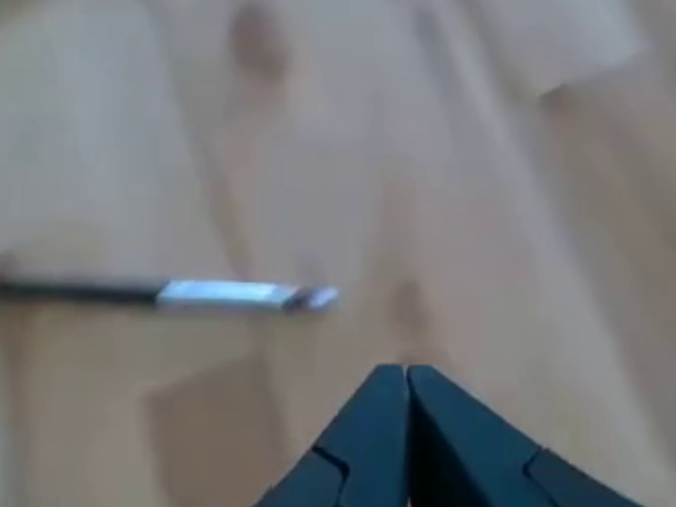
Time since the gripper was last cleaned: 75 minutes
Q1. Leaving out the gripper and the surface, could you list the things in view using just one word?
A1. Tool

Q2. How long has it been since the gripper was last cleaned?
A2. 75 minutes

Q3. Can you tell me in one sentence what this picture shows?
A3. A blurry view of a pale wooden surface with a slim black and silver tool lying on it, and dark gripper jaws at the bottom edge.

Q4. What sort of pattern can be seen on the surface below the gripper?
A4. Wood grain with darker knots

Q5. Give the depth of the brush at (110, 289) relative to the camera.
A5. 20.9 centimetres.

